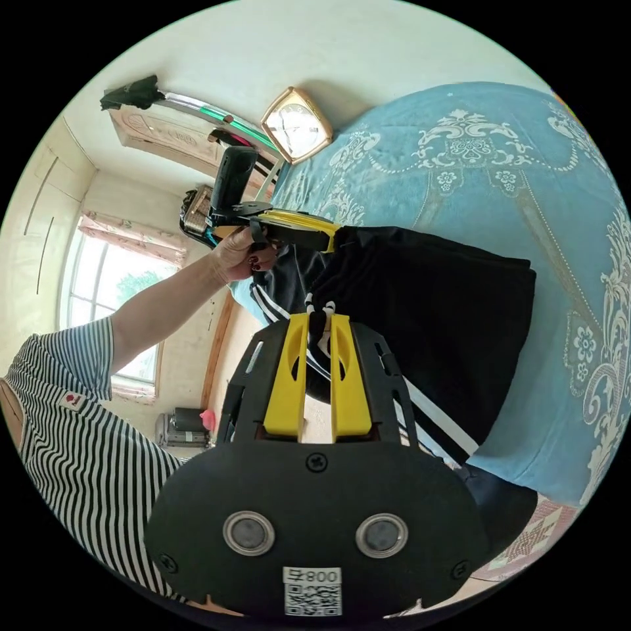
Which one is more distant from the lens: the point at (303,263) or the point at (361,416)? The farther one is the point at (303,263).
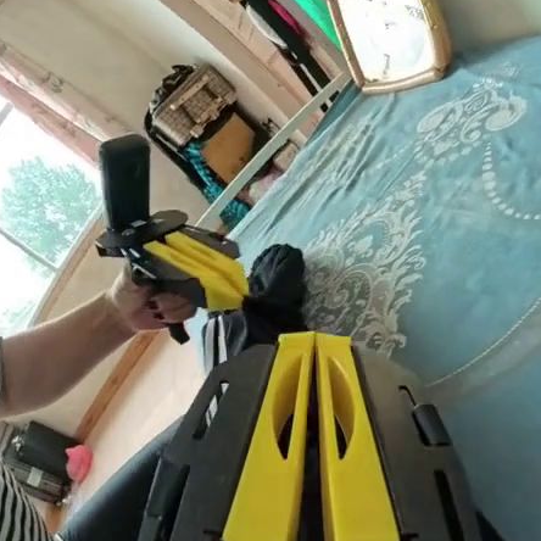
Which one is more distant from the lens: the point at (168,199) or the point at (508,258)? The farther one is the point at (168,199).
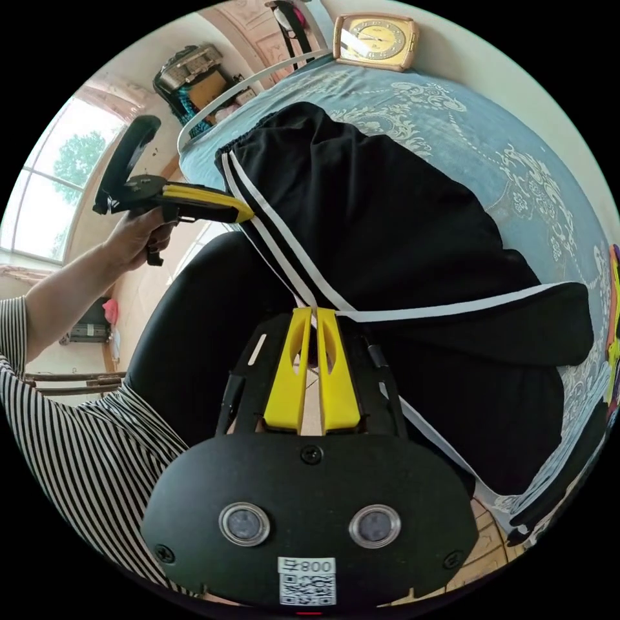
Which one is more distant from the lens: the point at (176,237) or the point at (361,223)? The farther one is the point at (176,237).
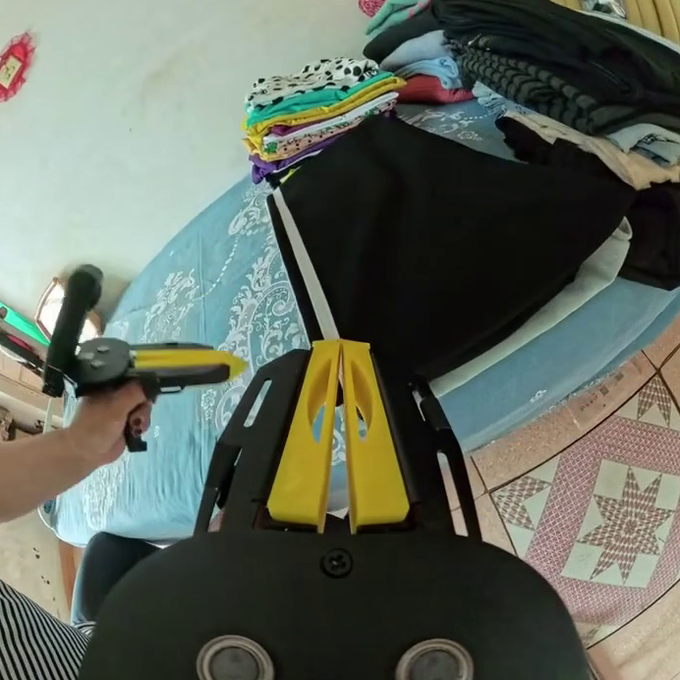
Which one is more distant from the lens: the point at (384,504) or the point at (481,481)? The farther one is the point at (481,481).
